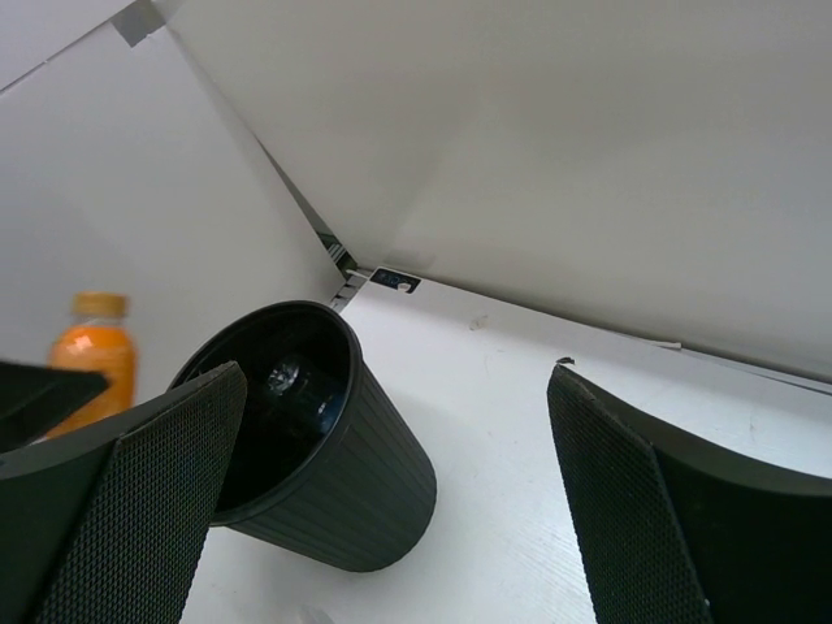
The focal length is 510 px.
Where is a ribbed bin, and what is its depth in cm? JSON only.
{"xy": [347, 499], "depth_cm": 48.0}
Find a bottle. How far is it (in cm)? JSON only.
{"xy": [96, 343], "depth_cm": 36.7}
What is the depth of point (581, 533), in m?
0.121
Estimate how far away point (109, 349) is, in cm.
36.9
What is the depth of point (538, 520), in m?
0.575
